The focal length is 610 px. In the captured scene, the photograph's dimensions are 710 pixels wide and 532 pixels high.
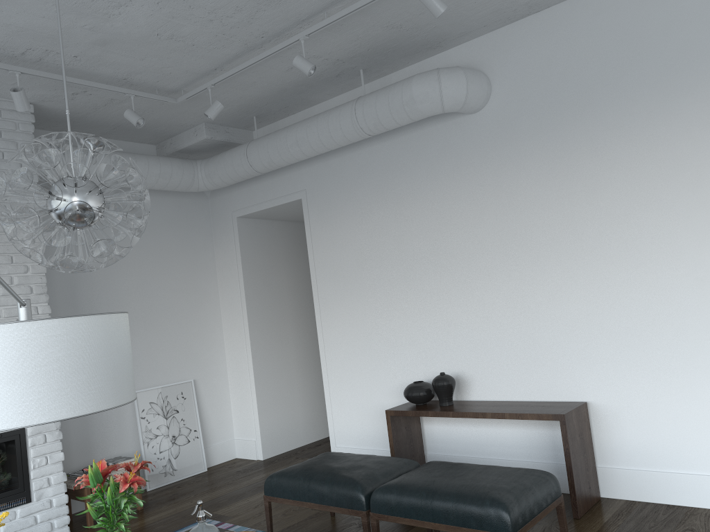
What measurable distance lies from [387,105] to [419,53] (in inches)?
20.9

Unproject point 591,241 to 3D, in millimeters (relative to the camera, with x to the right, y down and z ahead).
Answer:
(1521, -159, 3961)

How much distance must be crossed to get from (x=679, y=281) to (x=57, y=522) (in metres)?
4.45

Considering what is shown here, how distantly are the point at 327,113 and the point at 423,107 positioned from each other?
877mm

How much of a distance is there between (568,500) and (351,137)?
2.99m

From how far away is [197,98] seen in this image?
497 cm

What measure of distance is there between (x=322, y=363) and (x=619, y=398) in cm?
256

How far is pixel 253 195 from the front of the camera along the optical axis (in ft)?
19.9

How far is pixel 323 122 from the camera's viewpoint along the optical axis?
15.9 feet

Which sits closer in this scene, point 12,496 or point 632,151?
point 632,151

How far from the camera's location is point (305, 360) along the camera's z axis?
671 centimetres

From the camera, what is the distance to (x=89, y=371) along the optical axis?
4.11 ft

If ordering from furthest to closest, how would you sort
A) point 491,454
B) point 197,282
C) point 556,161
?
1. point 197,282
2. point 491,454
3. point 556,161

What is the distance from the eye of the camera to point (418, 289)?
4.83 metres

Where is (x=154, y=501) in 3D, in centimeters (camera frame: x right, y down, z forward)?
(-166, 195, 509)

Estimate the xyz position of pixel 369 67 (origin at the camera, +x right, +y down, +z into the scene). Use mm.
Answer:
(115, -1537, 4757)

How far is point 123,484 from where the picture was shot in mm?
2268

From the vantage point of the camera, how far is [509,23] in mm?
4258

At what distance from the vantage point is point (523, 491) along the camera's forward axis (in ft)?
9.64

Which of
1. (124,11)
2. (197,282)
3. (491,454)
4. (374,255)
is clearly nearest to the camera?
(124,11)

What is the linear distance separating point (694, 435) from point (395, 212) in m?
2.57

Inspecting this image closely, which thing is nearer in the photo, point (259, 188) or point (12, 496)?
point (12, 496)
